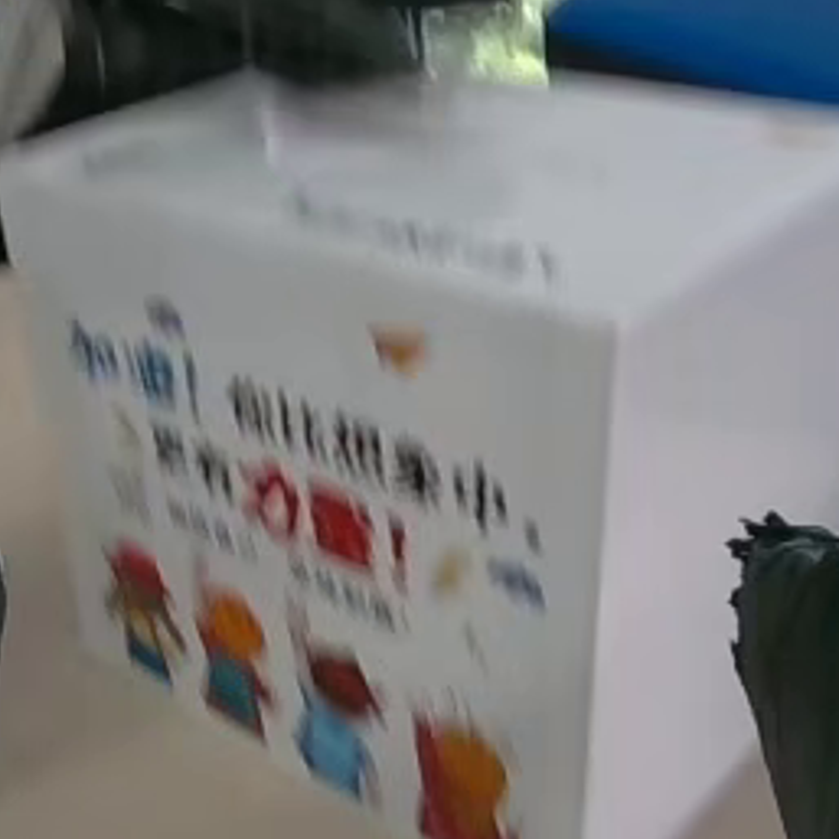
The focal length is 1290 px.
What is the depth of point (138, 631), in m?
0.340
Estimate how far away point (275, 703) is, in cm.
30.6
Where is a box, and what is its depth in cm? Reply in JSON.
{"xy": [432, 377], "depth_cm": 23.2}
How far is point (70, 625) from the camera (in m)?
0.378
